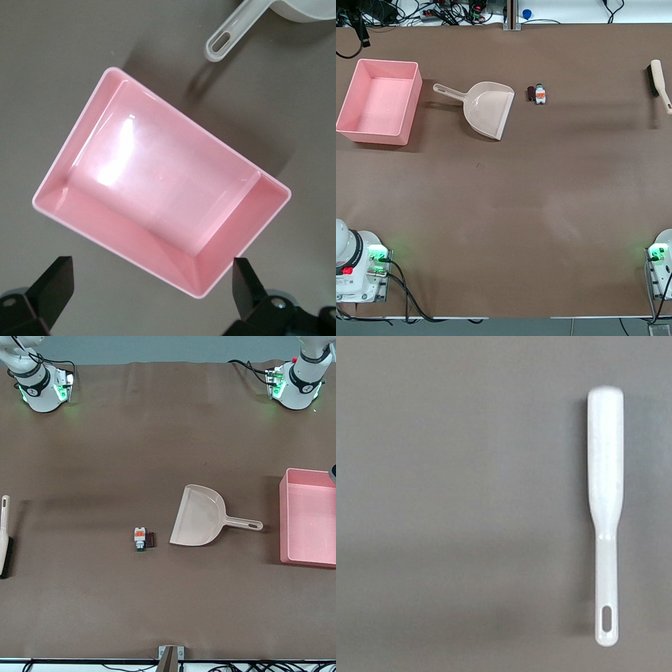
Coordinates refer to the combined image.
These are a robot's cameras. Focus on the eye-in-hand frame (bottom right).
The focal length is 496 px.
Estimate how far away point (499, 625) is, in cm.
61.2
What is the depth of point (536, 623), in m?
0.61
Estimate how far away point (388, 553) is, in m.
0.60
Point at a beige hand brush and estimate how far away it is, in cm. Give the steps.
Position in the image: (603, 502)
Edges: (605, 387), (605, 646)
Apparent size = 646 − 387 = 259 px
True size ≈ 28.0 cm
Distance = focal length × true size / apparent size = 496 × 28.0 / 259 = 53.6 cm
